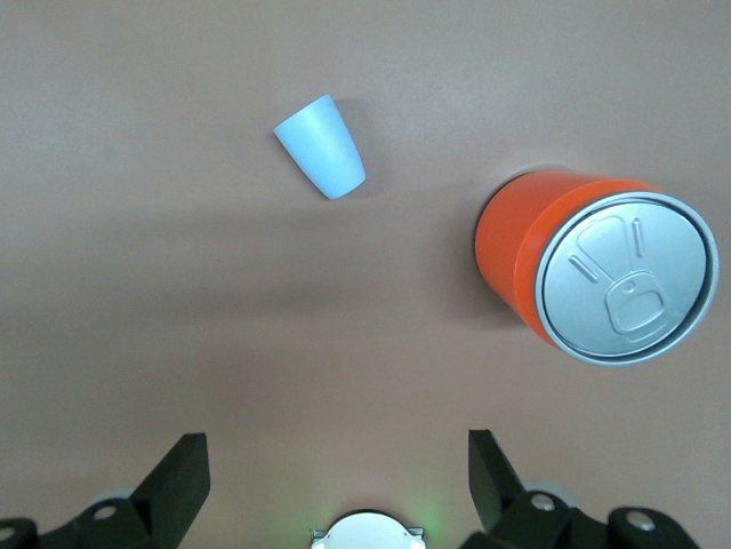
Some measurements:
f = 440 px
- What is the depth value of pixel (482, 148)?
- 55.1cm
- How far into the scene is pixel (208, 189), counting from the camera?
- 57.0cm
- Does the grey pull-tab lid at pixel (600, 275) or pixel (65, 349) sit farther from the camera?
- pixel (65, 349)
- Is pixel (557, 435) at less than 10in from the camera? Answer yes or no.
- no
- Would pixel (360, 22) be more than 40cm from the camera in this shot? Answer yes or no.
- yes
